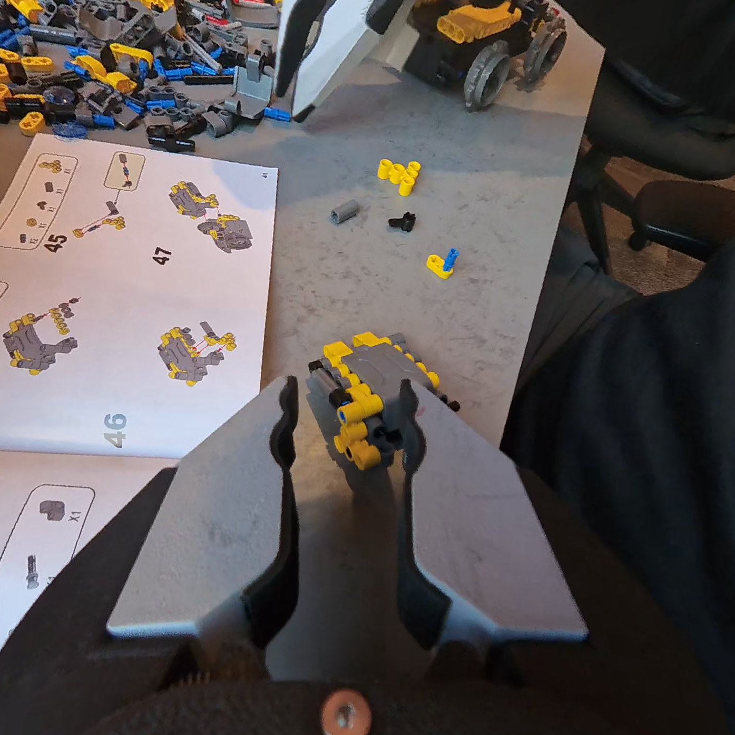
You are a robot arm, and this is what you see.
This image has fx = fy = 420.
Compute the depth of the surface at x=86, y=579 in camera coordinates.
64 mm
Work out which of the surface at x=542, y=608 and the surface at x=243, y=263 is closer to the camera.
the surface at x=542, y=608
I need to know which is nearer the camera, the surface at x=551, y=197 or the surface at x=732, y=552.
the surface at x=732, y=552
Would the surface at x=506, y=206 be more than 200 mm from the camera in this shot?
yes
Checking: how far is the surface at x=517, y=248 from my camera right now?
270 mm
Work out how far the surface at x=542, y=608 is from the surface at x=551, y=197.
299 mm
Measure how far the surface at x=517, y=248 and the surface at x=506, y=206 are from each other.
37 mm
